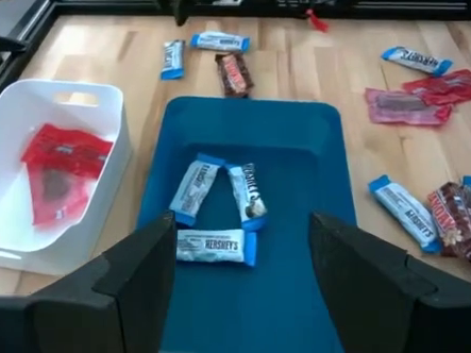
Question: The blue tray at (295, 141) closer than 25 inches to the fingertips? Reply YES or NO.
Answer: YES.

Question: Tell me which way, left or right, the TCP should go for the white tray at (17, 108).
Answer: Left.

Question: After a 6 inches push forward along its pointing axis, is the end effector still shy of the white tray at (17, 108)? Reply YES or NO.
Answer: YES.

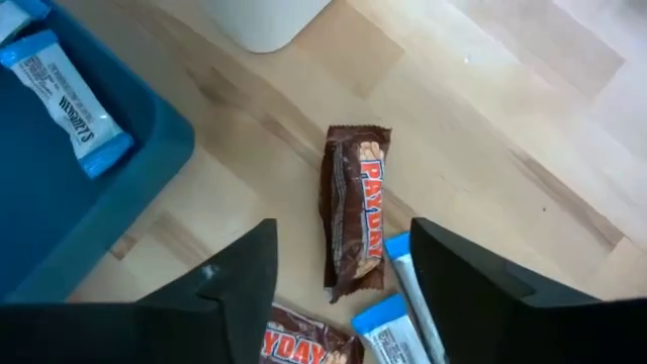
Question: The dark brown bar closer than 7 inches to the fingertips? Reply YES or NO.
Answer: YES.

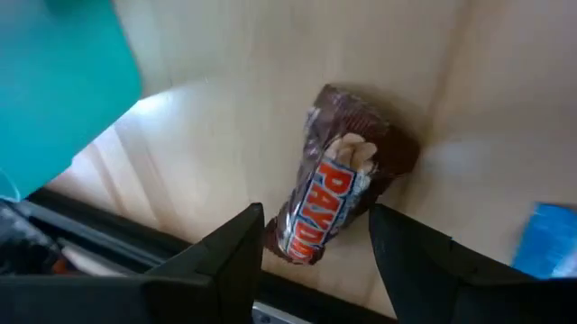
Question: The brown PayDay bar at (338, 194) closer than 1 inch to the fingertips? Reply YES or NO.
Answer: YES.

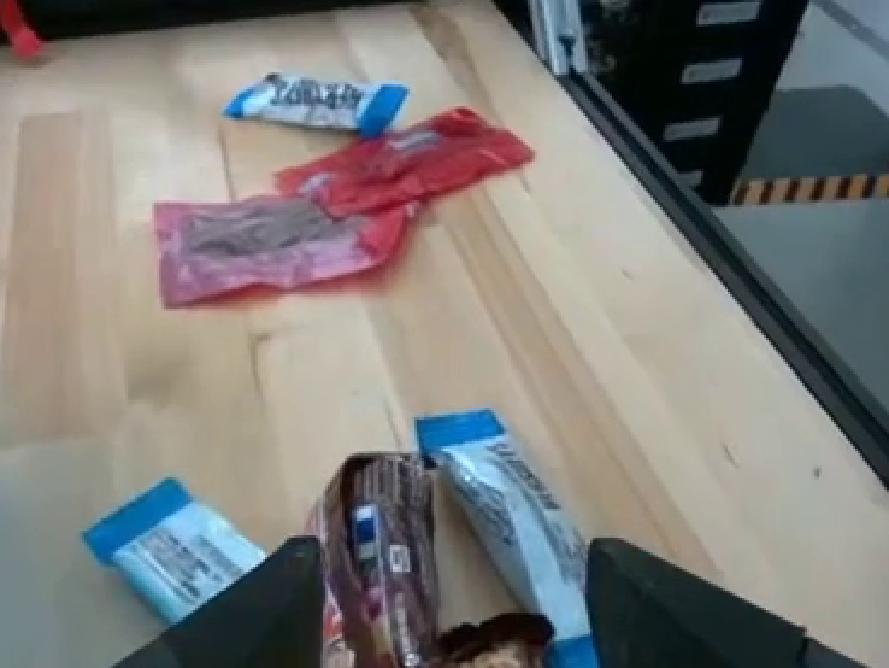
Question: The blue-and-white bar at (514, 524) closer than 2 inches to the fingertips? Reply YES or NO.
Answer: NO.

